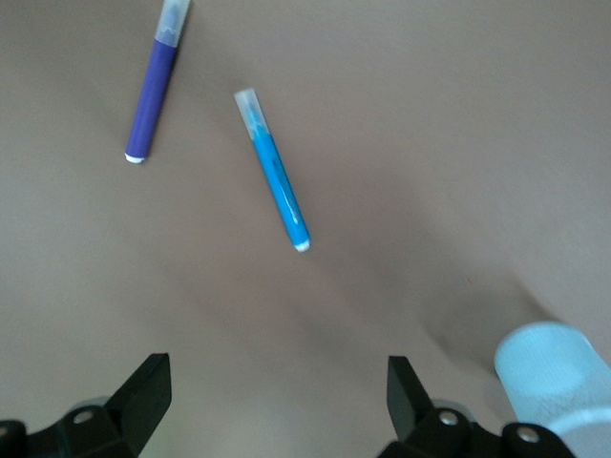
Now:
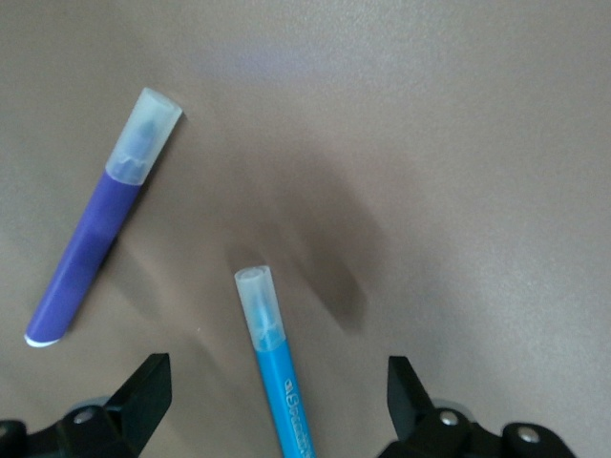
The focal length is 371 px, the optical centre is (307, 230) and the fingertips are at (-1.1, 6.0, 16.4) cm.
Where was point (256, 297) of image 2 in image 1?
[247, 106]
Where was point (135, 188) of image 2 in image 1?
[173, 49]
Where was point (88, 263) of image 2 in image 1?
[154, 100]
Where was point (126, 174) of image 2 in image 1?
[166, 38]
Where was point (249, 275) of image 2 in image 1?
[241, 92]
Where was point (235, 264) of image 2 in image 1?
[234, 90]
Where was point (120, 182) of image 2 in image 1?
[164, 44]
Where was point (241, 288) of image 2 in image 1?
[237, 101]
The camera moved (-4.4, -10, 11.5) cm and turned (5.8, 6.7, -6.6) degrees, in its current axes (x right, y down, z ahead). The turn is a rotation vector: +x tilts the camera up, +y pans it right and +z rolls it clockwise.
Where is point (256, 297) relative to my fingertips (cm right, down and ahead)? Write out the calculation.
Same point in image 1: (247, 106)
Lens distortion: small
With the camera's turn undone = (247, 106) rotated by (-5.8, -6.7, 6.6) degrees = (217, 136)
Disparity in y = 136 - 297 = -161 px
Pixels from centre = 136 - 230 = -94 px
Depth = (focal length * move down - pixels from centre * move ahead) / disparity = (371 * (-10) - (-94) * 11.5) / (-161) = (-3710 - (-1081)) / (-161) = -2629 / (-161) = 16.3 cm
Right of the camera = (x - centre x) * depth / focal length = (256 - 307) * 16.3 / 371 = -2.2 cm
Down from the camera = (y - centre y) * depth / focal length = (297 - 230) * 16.3 / 371 = 2.9 cm
From the fingertips = (right, down, depth) - fingertips = (-2.2, 2.9, 16.3) - (-1.1, 6.0, 16.4) = (-1.1, -3.1, -0.1) cm
Between the fingers? no
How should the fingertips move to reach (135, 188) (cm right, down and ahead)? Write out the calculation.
Same point in image 1: (173, 49)
Lens distortion: small
With the camera's turn undone = (173, 49) rotated by (-5.8, -6.7, 6.6) degrees = (149, 70)
Disparity in y = 70 - 188 = -118 px
Pixels from centre = 70 - 230 = -160 px
Depth = (focal length * move down - pixels from centre * move ahead) / disparity = (371 * (-10) - (-160) * 11.5) / (-118) = (-3710 - (-1840)) / (-118) = -1870 / (-118) = 15.8 cm
Right of the camera = (x - centre x) * depth / focal length = (135 - 307) * 15.8 / 371 = -7.3 cm
Down from the camera = (y - centre y) * depth / focal length = (188 - 230) * 15.8 / 371 = -1.8 cm
From the fingertips = (right, down, depth) - fingertips = (-7.3, -1.8, 15.8) - (-1.1, 6.0, 16.4) = (-6.2, -7.8, -0.6) cm
Between the fingers? no
